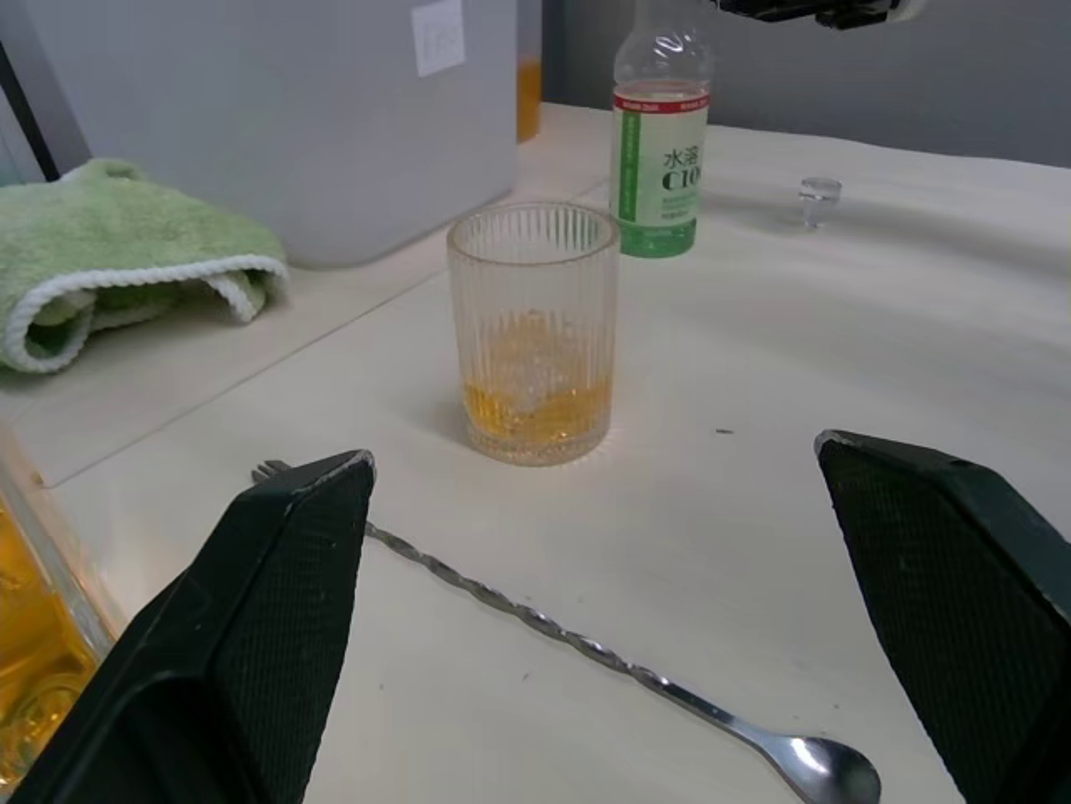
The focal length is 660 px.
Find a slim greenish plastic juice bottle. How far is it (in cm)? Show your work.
Position in the image: (663, 66)
Opposite edges: (614, 127), (704, 129)
Size in the image = sqrt((704 - 614)^2 + (129 - 127)^2) = 90 px
True size ≈ 5.8 cm
Depth = focal length * true size / size in the image = 660 * 5.8 / 90 = 42.5 cm
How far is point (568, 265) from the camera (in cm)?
23.7
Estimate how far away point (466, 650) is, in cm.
21.5
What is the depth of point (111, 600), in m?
0.23
